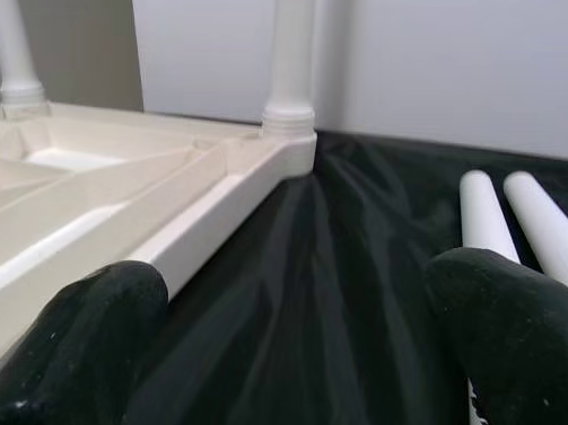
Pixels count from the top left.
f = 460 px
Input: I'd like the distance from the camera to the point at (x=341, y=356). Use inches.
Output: ~8.9 in
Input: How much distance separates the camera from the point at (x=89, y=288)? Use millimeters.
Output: ~77 mm
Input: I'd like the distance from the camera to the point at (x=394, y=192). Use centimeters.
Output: ~44.3 cm
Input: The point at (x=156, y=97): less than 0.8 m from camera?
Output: yep
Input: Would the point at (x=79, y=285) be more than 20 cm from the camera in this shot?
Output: nope
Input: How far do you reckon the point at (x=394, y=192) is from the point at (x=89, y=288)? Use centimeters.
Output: ~39.3 cm
